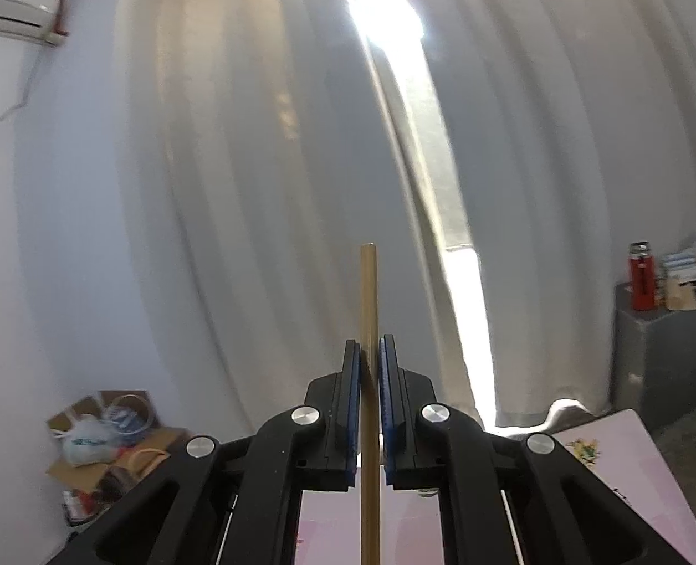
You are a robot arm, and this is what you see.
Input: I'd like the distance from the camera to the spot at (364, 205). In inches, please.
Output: It's about 38.0 inches away.
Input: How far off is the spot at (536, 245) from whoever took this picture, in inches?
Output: I'd say 34.5 inches.
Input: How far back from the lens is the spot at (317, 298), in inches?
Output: 44.0 inches, roughly.
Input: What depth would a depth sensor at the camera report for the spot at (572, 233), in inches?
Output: The camera is 32.3 inches from the spot at (572, 233).
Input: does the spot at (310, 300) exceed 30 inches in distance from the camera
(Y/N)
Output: Y
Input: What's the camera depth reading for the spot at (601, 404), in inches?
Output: 34.2 inches, roughly.
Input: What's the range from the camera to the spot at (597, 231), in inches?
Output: Looks like 29.9 inches.
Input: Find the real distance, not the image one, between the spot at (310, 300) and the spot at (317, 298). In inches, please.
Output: Roughly 0.9 inches.
